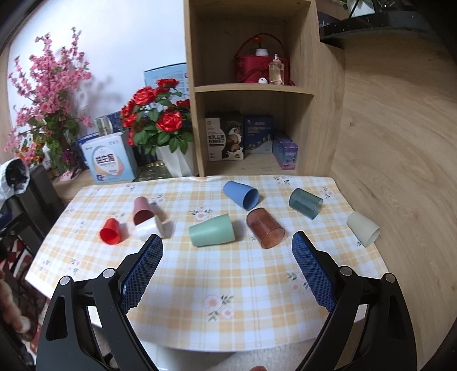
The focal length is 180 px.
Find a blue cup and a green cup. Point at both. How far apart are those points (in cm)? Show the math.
Blue cup: at (243, 195), depth ≈ 50.6 cm
Green cup: at (216, 231), depth ≈ 41.0 cm
Offset across the image ≈ 11.0 cm
Depth offset = 50.6 - 41.0 = 9.6 cm
Total distance = sqrt(offset across the image^2 + depth offset^2) = sqrt(11.0^2 + 9.6^2) = 14.6 cm
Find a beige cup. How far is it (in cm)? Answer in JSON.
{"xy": [365, 229], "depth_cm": 36.5}
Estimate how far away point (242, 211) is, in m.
0.543
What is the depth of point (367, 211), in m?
0.426
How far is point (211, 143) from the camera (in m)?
0.819
